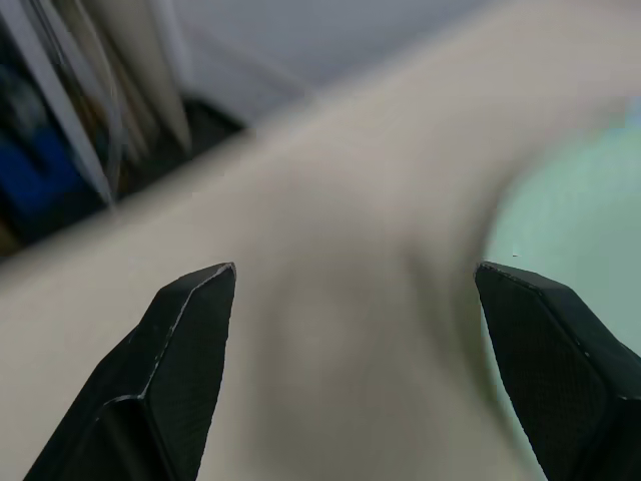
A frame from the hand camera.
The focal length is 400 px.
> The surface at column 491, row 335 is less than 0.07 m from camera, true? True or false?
False.
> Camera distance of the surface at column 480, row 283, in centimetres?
10.6 cm.
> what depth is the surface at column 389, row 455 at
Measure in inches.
4.6 in.
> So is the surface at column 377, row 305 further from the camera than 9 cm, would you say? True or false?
True.
